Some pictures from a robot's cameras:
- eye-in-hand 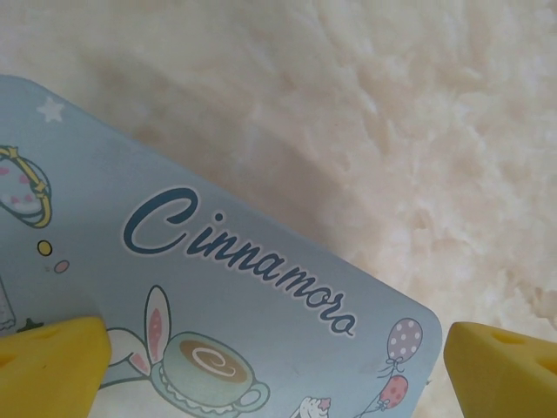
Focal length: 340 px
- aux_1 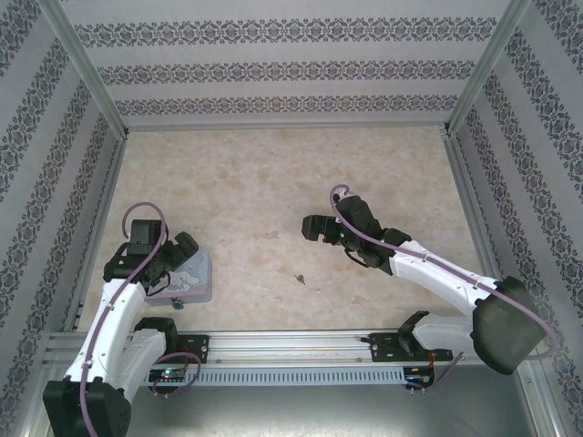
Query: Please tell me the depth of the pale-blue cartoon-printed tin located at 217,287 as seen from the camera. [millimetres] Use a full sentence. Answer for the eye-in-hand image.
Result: The image puts the pale-blue cartoon-printed tin located at 217,287 at a depth of 109 mm.
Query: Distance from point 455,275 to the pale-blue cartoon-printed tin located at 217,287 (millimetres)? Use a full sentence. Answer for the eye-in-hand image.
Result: The pale-blue cartoon-printed tin located at 217,287 and point 455,275 sit about 191 mm from each other.
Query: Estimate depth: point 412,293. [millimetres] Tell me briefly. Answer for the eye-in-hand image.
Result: The z-distance from the camera to point 412,293 is 221 mm.
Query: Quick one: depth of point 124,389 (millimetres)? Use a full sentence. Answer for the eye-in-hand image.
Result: Relative to the camera, point 124,389 sits at a depth of 98 mm.
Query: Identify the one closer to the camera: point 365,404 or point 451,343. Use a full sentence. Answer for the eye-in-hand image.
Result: The nearer to the camera, of point 365,404 and point 451,343, is point 451,343.
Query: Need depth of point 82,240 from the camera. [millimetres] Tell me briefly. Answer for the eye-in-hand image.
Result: The z-distance from the camera to point 82,240 is 93 mm.
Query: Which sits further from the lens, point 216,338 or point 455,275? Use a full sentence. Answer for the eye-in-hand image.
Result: Of the pair point 455,275 and point 216,338, the one farther out is point 455,275.
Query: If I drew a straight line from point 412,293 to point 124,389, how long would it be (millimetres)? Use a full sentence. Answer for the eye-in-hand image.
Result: In the real scene, point 412,293 and point 124,389 are separated by 182 mm, point to point.
